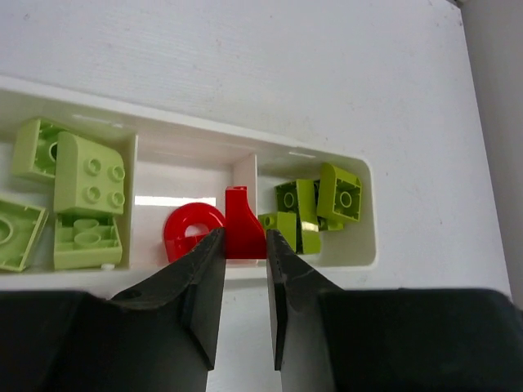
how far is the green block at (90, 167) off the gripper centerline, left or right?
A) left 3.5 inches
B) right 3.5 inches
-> A)
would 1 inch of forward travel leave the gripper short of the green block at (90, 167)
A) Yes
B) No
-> A)
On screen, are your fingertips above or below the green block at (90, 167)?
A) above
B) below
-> B)
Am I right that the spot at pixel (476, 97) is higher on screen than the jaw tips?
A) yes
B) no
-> A)
